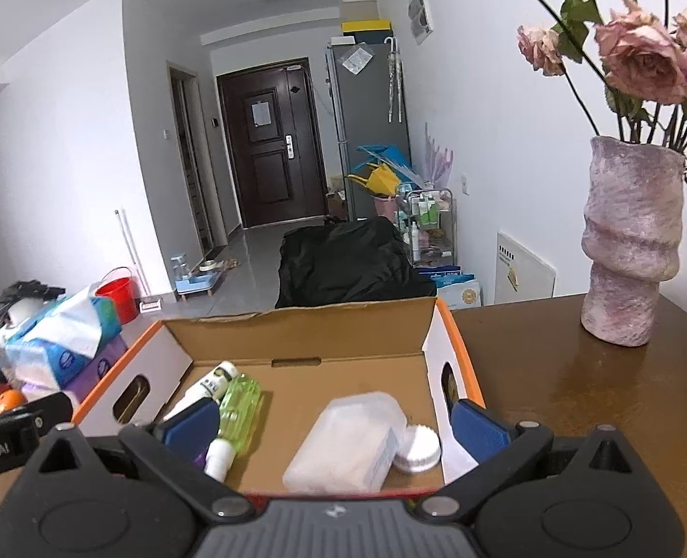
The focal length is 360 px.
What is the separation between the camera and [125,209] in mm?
2284

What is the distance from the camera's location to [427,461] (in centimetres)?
23.8

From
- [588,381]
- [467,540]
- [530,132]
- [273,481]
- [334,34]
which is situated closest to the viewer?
[467,540]

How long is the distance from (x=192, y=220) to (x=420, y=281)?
2.608m

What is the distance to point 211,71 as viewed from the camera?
3793 millimetres

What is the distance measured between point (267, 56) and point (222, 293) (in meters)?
3.121

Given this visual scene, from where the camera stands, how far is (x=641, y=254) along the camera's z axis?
0.280 meters

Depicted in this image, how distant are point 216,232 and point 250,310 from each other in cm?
177.0

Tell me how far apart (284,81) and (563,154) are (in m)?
4.028

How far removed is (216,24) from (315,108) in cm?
168.2

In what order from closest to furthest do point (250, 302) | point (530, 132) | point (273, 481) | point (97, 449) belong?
1. point (97, 449)
2. point (273, 481)
3. point (530, 132)
4. point (250, 302)

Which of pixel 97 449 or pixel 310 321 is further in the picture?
pixel 310 321

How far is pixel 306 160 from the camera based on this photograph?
170.92 inches

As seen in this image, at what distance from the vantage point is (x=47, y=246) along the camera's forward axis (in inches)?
90.00

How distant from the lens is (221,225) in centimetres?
375.3

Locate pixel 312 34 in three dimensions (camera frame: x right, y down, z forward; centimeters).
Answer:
(-36.3, -306.2, 369.3)

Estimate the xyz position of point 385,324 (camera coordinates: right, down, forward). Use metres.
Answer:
(0.044, 0.047, 0.371)

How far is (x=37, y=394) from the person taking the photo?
0.279 metres

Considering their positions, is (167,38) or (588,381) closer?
(588,381)

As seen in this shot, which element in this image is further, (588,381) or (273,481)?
(588,381)

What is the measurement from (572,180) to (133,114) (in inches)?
104.49

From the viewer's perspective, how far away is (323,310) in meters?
0.371

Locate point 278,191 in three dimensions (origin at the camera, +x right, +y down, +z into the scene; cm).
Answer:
(-82.6, -112.8, 445.8)
